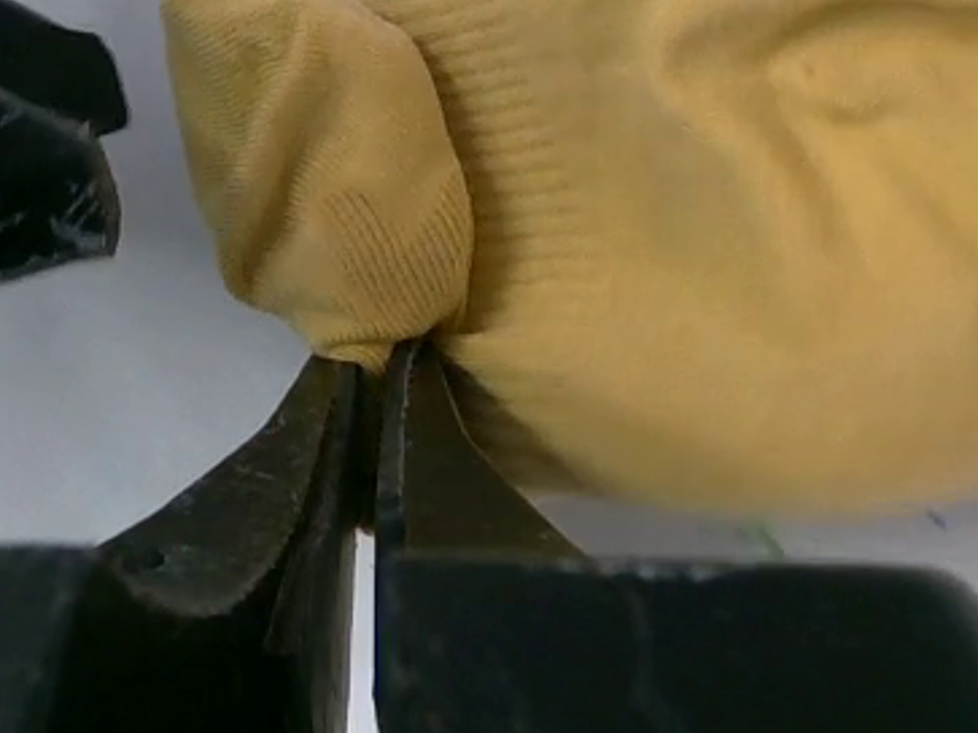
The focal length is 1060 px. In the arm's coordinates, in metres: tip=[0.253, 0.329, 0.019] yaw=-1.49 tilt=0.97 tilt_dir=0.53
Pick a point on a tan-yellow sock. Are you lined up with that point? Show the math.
Tan-yellow sock: pixel (806, 171)
Spot straight below the gripper: (410, 355)
Gap right in the picture ≈ 0.058 m
Gap up in the picture ≈ 0.026 m
Picture right, in the arm's axes = (cos(yaw), sin(yaw)) = (cos(-1.49), sin(-1.49)) = (0.081, -0.997)
Picture up, in the arm's axes = (-sin(yaw), cos(yaw)) = (0.997, 0.081)
Move = gap right × picture right + gap up × picture up = 0.058 × (0.081, -0.997) + 0.026 × (0.997, 0.081) = (0.031, -0.056) m
Target = tip + move = (0.253, 0.329) + (0.031, -0.056) = (0.284, 0.273) m
Distance to move = √(0.031² + (-0.056)²) = 0.064 m
Lined up (within 0.02 m)? 0.064 ≥ 0.02, so no
